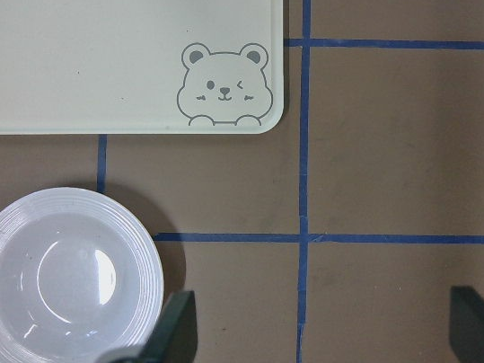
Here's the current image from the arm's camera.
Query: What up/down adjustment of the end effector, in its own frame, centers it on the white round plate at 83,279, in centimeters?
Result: The gripper should go 13.7 centimeters down.
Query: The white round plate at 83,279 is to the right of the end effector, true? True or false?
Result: false
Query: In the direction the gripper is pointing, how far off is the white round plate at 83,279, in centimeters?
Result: Roughly 32.3 centimeters ahead of the tips.
